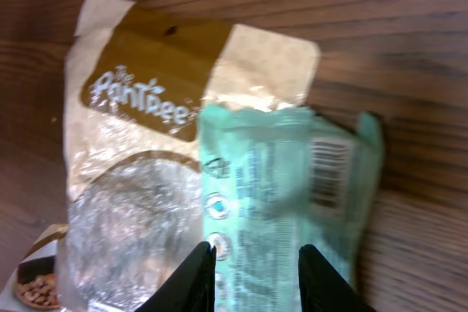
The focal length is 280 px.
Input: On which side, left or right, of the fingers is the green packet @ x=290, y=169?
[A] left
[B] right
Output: [B] right
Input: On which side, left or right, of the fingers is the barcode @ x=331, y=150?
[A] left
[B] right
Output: [B] right
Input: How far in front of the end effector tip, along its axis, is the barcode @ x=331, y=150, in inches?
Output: 1.0 inches
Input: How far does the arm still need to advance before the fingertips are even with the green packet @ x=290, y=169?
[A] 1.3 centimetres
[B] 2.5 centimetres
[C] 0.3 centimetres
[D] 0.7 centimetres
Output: [B] 2.5 centimetres
